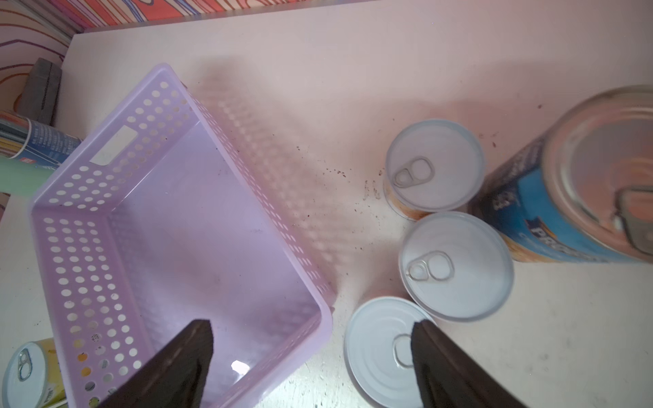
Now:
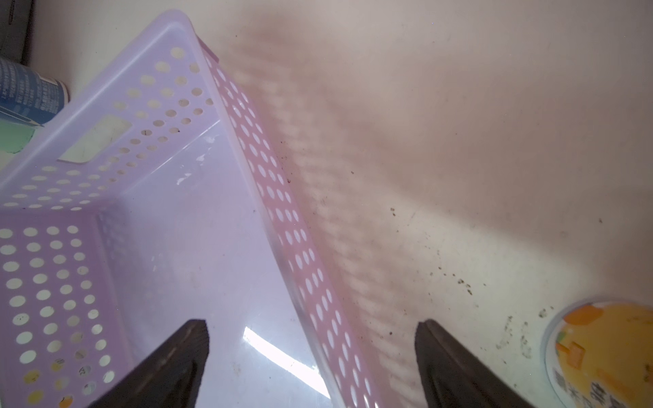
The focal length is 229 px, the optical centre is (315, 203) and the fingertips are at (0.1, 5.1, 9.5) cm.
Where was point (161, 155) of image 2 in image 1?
[155, 159]
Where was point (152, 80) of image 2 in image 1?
[150, 102]
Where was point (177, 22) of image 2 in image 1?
[164, 68]
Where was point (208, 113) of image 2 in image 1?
[185, 124]
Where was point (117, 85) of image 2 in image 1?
[133, 105]
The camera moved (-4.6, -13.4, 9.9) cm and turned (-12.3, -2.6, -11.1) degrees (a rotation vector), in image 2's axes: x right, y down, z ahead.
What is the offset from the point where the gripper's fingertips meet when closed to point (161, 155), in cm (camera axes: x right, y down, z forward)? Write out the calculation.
Match in image 1: (155, 159)
Lens distortion: small
Without the rotation = (155, 159) rotated by (12.3, 2.6, 11.1) degrees = (174, 76)
Shift in y = 76 - 155 = -79 px
Pixels from centre = 76 - 203 = -127 px
Depth = (focal length * move down - pixels from centre * move ahead) / shift = (229 * (-13.4) - (-127) * 9.9) / (-79) = (-3068.6 - (-1257.3)) / (-79) = -1811.3 / (-79) = 22.9 cm
Right of the camera ≈ -15.4 cm
Down from the camera ≈ -4.4 cm
Offset = (right, down, depth) - fingertips = (-15.4, -4.4, 22.9) - (0.1, 5.1, 9.5) = (-15.5, -9.5, 13.4) cm
Between the fingers? no
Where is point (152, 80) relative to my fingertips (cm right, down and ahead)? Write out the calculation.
Match in image 1: (150, 102)
Lens distortion: small, but non-square pixels can throw off triangulation
Depth by eye ≈ 16.2 cm
Right of the camera ≈ -11.5 cm
Down from the camera ≈ -8.1 cm
Offset = (right, down, depth) - fingertips = (-11.5, -8.1, 16.2) - (0.1, 5.1, 9.5) = (-11.6, -13.2, 6.7) cm
Between the fingers? no
